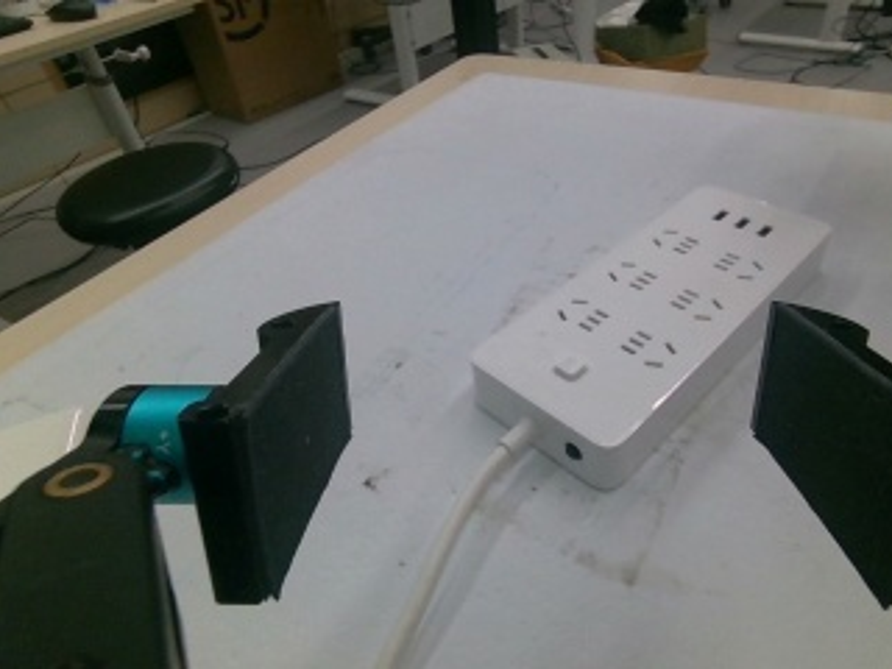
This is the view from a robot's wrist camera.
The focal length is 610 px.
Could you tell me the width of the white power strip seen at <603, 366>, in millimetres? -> Best guess: 89 millimetres.
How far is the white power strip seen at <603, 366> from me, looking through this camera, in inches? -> 10.9 inches, roughly.
